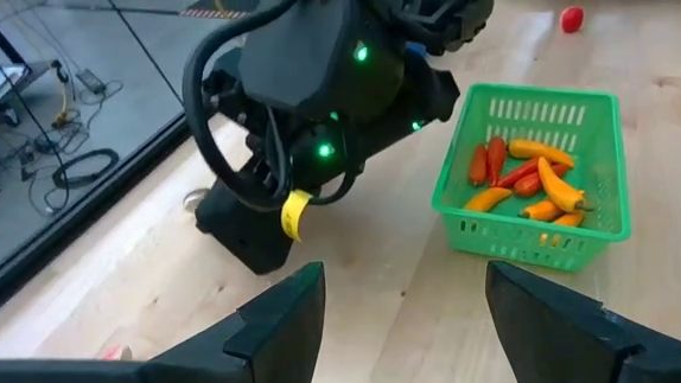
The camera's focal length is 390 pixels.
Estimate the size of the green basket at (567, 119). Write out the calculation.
Real size ≈ 11.4 cm
Edge pixels: (441, 171), (626, 184)
Size in the image = √((626 - 441)² + (184 - 171)²) = 185 px
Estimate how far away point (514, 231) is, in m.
0.238
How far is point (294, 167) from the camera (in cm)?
24.2
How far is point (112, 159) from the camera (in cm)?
197.3
